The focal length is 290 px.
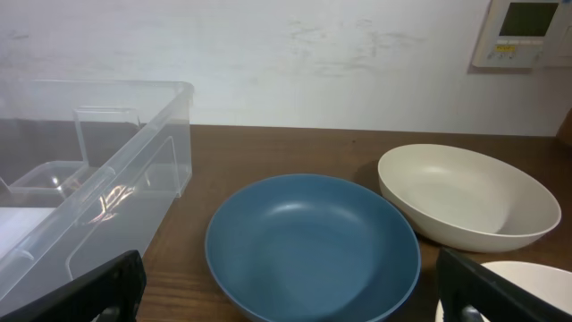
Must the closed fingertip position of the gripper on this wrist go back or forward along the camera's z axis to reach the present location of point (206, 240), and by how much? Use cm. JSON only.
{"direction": "forward", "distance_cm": 17.5}

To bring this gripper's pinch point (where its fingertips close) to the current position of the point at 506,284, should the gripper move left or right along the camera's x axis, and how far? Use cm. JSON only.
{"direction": "right", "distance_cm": 5.4}

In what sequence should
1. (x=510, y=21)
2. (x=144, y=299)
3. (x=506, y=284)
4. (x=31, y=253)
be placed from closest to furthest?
(x=506, y=284) < (x=31, y=253) < (x=144, y=299) < (x=510, y=21)

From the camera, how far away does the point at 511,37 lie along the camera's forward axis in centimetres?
54.0

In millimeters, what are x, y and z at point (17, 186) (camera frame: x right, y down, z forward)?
(-386, 38, 417)

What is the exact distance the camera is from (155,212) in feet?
1.077

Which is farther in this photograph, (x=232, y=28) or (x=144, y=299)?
(x=232, y=28)

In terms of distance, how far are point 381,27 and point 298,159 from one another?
0.979ft

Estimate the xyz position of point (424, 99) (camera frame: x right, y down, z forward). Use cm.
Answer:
(29.6, -12.7, 60.8)

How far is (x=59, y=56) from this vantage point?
0.583 m

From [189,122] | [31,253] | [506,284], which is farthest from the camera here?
[189,122]

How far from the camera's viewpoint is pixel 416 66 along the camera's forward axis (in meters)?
0.577

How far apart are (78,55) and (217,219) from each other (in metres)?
0.522

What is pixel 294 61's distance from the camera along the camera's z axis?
58.1 cm

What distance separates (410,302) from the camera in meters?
0.272

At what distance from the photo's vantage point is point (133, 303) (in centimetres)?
8.9

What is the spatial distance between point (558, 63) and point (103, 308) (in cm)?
78.9

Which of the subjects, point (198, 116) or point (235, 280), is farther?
point (198, 116)

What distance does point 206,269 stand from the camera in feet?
0.985

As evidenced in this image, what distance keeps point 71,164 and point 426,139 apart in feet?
2.151

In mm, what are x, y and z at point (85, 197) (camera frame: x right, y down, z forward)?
(-140, 26, 204)

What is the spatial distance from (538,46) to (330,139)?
1.407 feet

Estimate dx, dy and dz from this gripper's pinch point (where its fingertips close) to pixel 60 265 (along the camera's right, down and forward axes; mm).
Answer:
(-143, 33, 90)

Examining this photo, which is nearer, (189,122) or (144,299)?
(144,299)

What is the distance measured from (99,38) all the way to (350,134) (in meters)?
0.538

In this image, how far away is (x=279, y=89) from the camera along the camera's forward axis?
608 millimetres

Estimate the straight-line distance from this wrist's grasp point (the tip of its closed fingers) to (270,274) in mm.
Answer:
218
